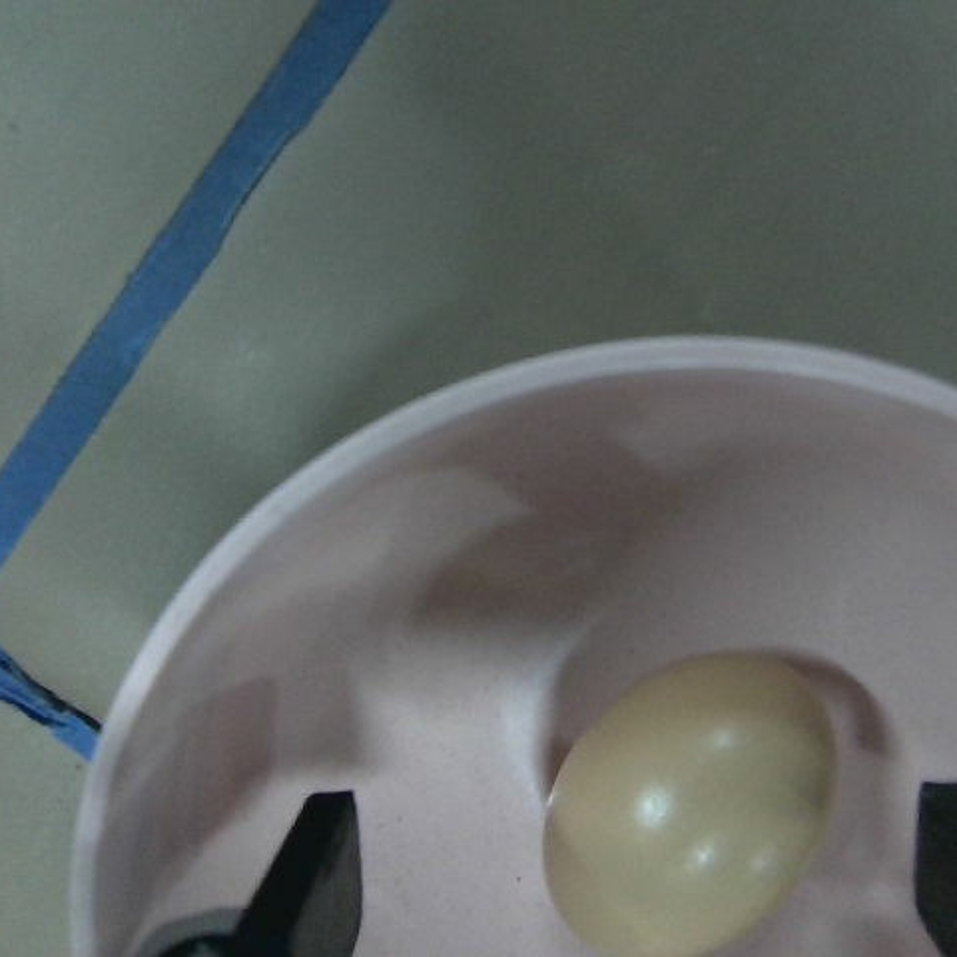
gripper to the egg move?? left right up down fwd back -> Right 0.9 cm, up 0.8 cm, back 1.0 cm.
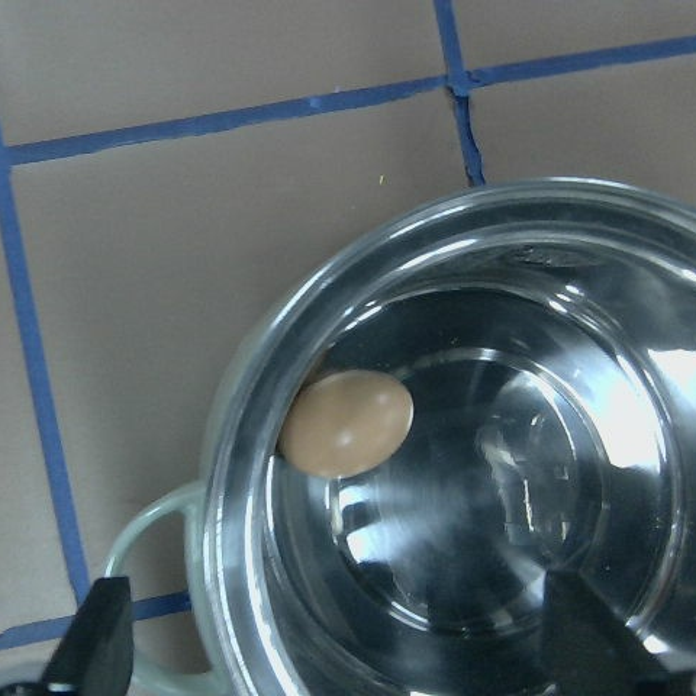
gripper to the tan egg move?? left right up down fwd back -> Right 1.5 cm, up 1.6 cm, forward 11.4 cm.
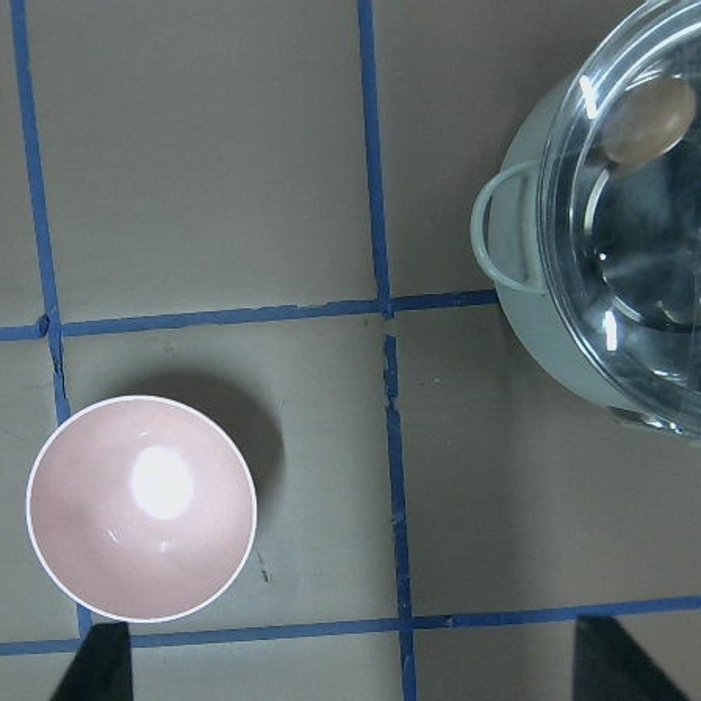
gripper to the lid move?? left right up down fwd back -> Right 22.5 cm, up 14.0 cm, forward 32.5 cm.
